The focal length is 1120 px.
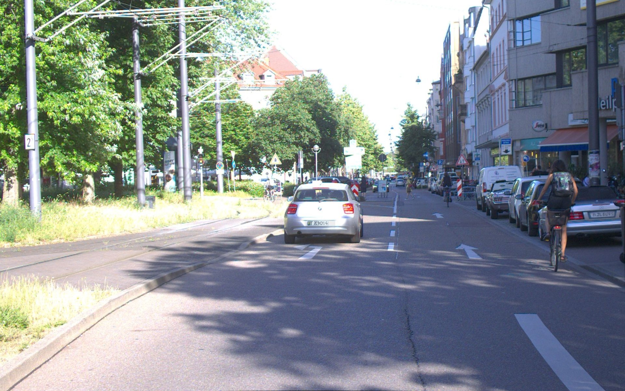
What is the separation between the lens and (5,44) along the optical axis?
104 feet

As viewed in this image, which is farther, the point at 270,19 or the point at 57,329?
the point at 270,19

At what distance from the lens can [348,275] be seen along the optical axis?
17.6 m

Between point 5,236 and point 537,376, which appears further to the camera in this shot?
point 5,236

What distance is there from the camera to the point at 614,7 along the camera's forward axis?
44.7 metres

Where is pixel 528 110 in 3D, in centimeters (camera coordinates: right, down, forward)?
(1416, -524, 7237)

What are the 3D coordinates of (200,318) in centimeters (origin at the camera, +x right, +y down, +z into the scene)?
(-121, 139, 1230)

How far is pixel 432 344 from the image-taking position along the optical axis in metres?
10.4

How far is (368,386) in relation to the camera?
8.26m

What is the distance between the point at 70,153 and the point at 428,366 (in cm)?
2532

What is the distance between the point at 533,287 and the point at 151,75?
30.9 metres

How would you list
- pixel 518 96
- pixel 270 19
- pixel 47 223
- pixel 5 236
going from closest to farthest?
pixel 5 236 → pixel 47 223 → pixel 270 19 → pixel 518 96

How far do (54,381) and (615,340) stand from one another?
17.1 ft

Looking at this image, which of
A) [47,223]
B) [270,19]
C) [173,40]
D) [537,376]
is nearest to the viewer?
[537,376]

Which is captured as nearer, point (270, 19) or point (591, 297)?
point (591, 297)

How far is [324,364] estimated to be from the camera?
927 centimetres

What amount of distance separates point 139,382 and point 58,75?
24763 mm

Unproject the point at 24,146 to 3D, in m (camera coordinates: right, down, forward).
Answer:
(-8.33, -1.31, 32.51)

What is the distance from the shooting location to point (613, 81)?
44.8 meters

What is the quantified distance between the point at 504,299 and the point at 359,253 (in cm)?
806

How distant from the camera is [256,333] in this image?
11.2 m

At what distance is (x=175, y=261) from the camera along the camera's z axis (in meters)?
20.1

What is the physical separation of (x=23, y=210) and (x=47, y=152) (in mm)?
1885
